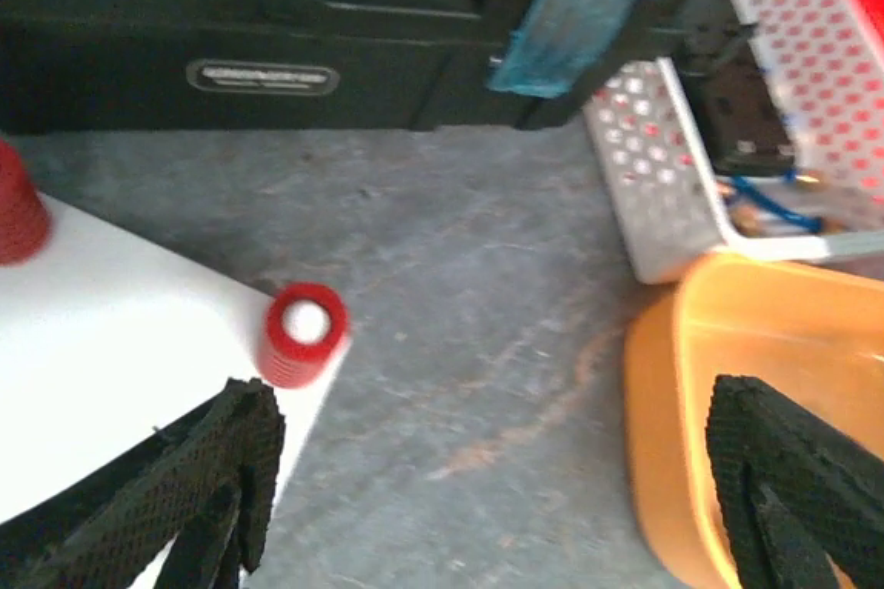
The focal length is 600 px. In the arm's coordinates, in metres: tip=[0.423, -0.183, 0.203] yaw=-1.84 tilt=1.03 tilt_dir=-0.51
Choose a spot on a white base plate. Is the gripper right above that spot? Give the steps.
White base plate: at (122, 334)
Going straight down, the gripper lands at: (342, 525)
Error right in the image: about -0.098 m
Error up in the image: about 0.064 m
Image right, in the arm's axes = (cos(yaw), sin(yaw)) = (cos(-1.84), sin(-1.84)) = (-0.266, -0.964)
Image up, in the arm's axes = (-sin(yaw), cos(yaw)) = (0.964, -0.266)
Move = error right * image right + error up * image up = -0.098 * (-0.266, -0.964) + 0.064 * (0.964, -0.266) = (0.088, 0.077) m
New position = tip + move = (0.423, -0.183) + (0.088, 0.077) = (0.511, -0.106) m
Length of the move = sqrt(0.088^2 + 0.077^2) = 0.117 m
Lined up (within 0.02 m)? 0.117 >= 0.02, so no
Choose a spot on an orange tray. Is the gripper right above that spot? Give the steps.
Orange tray: at (880, 357)
Going straight down, the gripper lands at: (342, 525)
Error right in the image: about 0.341 m
Error up in the image: about 0.110 m
Image right, in the arm's axes = (cos(yaw), sin(yaw)) = (cos(-1.84), sin(-1.84)) = (-0.266, -0.964)
Image up, in the arm's axes = (-sin(yaw), cos(yaw)) = (0.964, -0.266)
Move = error right * image right + error up * image up = 0.341 * (-0.266, -0.964) + 0.110 * (0.964, -0.266) = (0.015, -0.358) m
New position = tip + move = (0.423, -0.183) + (0.015, -0.358) = (0.438, -0.541) m
Length of the move = sqrt(0.015^2 + (-0.358)^2) = 0.358 m
Lined up (within 0.02 m)? 0.358 >= 0.02, so no
